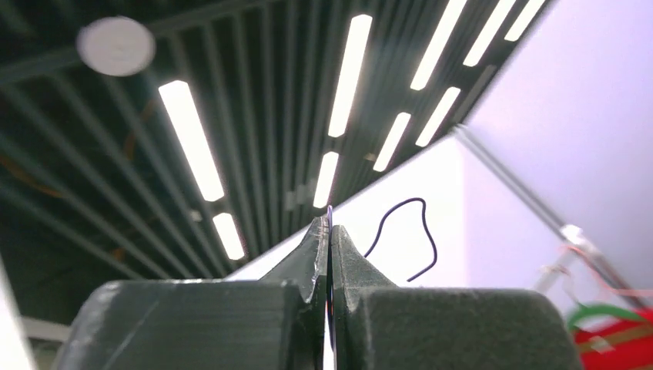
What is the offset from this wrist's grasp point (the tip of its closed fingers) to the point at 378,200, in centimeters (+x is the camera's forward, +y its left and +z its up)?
(72.8, -12.2, -1.4)

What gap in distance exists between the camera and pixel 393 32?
245.6 cm

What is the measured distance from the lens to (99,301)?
0.034 meters

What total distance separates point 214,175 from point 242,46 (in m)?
1.012

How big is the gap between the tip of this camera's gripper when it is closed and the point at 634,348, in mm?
693

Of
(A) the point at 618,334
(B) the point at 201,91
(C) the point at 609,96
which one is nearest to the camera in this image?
(A) the point at 618,334

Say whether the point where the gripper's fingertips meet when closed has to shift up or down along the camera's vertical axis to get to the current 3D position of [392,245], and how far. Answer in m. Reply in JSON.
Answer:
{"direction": "down", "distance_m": 0.123}

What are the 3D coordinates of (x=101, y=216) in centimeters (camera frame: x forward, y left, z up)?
(212.2, 149.0, -18.4)

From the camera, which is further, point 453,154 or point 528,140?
point 453,154

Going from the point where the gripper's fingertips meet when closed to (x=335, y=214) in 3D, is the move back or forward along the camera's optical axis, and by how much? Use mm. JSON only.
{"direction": "forward", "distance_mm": 694}

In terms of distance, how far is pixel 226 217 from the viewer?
9.727ft

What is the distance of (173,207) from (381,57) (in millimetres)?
1964

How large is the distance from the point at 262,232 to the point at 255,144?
1525 mm

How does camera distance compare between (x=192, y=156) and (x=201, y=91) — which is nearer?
(x=201, y=91)

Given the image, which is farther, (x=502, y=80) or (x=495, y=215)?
(x=495, y=215)

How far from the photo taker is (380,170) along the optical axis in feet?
14.438

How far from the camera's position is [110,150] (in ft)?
5.735

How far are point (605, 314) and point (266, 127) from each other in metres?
2.120

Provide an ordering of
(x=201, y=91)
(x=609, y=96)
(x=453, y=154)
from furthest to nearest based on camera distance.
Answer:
(x=201, y=91), (x=453, y=154), (x=609, y=96)

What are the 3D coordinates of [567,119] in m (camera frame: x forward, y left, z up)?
(0.758, -0.541, 0.160)

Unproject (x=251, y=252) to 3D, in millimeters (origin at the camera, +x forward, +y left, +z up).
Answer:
(3942, 960, -758)

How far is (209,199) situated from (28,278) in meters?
1.238

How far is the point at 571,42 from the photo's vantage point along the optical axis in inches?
26.80

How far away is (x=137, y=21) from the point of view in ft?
4.095

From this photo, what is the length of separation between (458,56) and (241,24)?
2.646m

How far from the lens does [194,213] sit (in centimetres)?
265.6

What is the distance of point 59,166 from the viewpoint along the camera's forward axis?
1.691m
